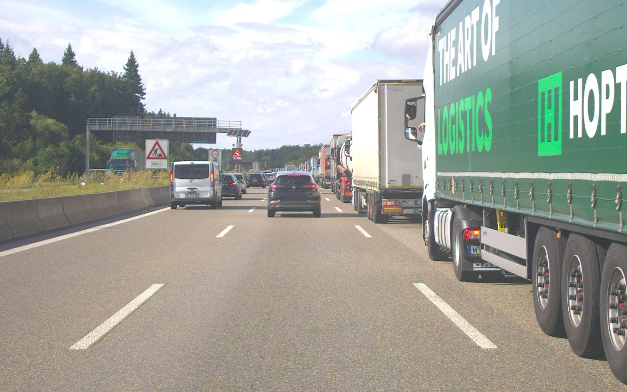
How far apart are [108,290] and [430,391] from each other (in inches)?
313

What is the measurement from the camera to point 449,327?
12029 millimetres

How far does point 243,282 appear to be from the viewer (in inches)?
666

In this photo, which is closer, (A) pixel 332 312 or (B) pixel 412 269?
(A) pixel 332 312

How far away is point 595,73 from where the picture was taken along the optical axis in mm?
9124

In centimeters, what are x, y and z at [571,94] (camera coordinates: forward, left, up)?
(997, -213, 83)

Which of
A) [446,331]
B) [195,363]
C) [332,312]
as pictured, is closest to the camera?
[195,363]

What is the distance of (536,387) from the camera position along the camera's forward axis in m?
8.65

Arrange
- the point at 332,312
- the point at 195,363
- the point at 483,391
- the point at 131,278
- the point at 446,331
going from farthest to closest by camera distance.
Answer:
the point at 131,278
the point at 332,312
the point at 446,331
the point at 195,363
the point at 483,391

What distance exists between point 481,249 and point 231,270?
14.4 feet

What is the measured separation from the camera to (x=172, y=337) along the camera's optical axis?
11290mm

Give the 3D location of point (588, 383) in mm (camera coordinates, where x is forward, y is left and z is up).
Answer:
(8810, -1999, -1356)

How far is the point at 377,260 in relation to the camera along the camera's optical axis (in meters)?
20.8

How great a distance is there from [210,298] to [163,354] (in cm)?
437

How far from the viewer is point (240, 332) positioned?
11.7m

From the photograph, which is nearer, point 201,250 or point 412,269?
point 412,269

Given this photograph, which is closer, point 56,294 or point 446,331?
point 446,331

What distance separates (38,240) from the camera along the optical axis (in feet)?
86.7

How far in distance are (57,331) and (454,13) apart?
28.8ft

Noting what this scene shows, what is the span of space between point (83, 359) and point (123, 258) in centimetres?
1129

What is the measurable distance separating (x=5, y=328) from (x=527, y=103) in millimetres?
5606

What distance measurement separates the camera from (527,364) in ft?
31.9

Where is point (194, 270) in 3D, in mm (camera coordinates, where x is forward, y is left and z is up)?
(18840, 1849, -1153)
